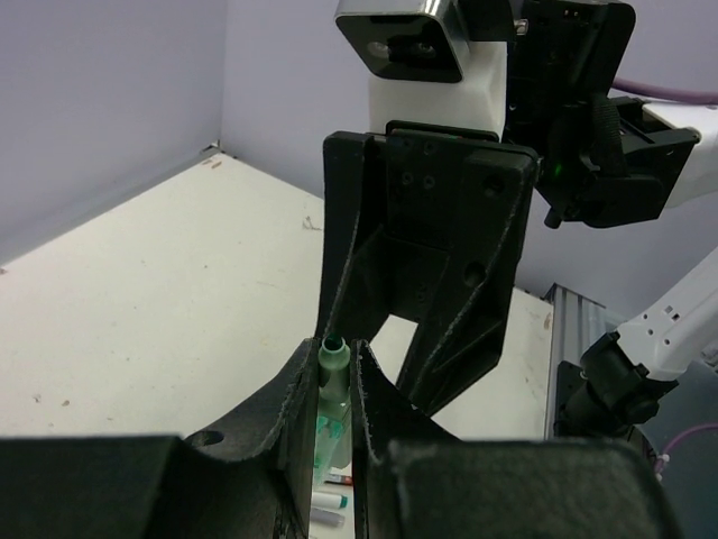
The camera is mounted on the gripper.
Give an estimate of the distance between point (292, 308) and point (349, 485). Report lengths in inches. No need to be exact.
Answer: 10 in
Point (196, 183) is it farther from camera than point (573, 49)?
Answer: Yep
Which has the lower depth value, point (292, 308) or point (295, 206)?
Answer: Point (292, 308)
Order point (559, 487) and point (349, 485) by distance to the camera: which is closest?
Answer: Point (559, 487)
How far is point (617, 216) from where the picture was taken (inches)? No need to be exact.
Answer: 10 in
